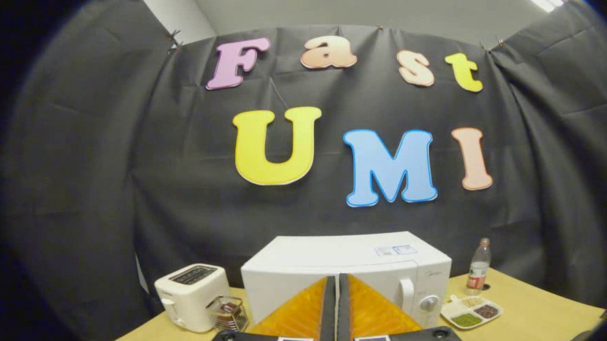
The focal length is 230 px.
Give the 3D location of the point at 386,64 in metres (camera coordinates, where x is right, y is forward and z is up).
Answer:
(0.385, 0.912, 0.594)

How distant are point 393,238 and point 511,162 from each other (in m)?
0.846

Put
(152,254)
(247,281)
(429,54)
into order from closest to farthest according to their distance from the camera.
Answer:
(247,281) < (152,254) < (429,54)

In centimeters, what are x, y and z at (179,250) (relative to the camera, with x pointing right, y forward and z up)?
(-52.3, 75.2, -36.3)

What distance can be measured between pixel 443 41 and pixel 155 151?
1703 millimetres

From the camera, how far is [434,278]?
1.118ft

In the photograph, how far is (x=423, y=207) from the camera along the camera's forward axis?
76.6cm

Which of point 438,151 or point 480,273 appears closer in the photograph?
point 480,273

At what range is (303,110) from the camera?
872 mm

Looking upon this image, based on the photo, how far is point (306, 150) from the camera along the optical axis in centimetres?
82.9

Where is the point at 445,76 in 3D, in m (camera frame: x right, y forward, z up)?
(0.715, 0.881, 0.572)

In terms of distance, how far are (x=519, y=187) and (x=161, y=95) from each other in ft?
6.216

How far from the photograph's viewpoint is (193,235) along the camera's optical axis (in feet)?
2.502

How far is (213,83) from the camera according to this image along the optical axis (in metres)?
0.945

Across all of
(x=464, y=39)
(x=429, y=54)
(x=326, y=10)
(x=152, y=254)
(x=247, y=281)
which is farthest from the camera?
(x=326, y=10)

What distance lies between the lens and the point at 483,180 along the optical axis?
0.754 metres

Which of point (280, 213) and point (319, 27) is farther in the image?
point (319, 27)

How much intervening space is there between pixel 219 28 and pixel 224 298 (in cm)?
306.6

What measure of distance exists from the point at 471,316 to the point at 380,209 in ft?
1.821

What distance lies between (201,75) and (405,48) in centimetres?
107.6

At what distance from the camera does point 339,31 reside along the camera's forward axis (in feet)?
3.259

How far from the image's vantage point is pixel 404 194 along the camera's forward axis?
78.5cm

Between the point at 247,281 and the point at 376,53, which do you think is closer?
the point at 247,281
